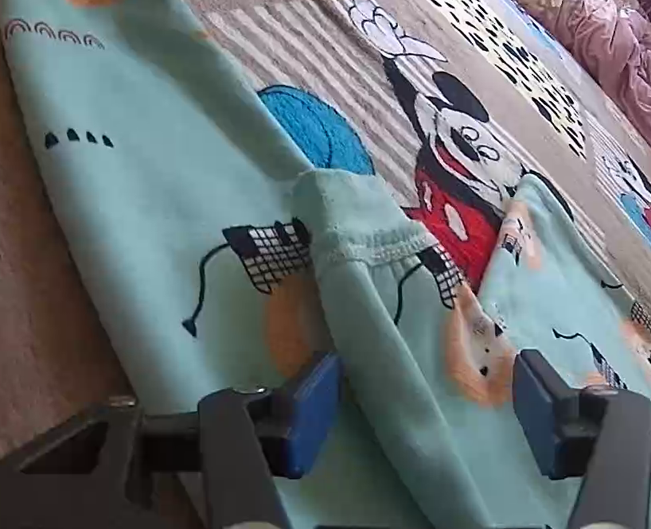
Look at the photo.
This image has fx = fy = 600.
Input: The point at (412, 215) is how far from the camera?
Output: 28.9 cm
Input: What is the depth value of the point at (526, 268)?
Output: 31.9 cm
Input: Tell me which of the Mickey Mouse blanket at pixel (459, 129) and the point at (45, 27) is more distant from the lens.
Output: the Mickey Mouse blanket at pixel (459, 129)
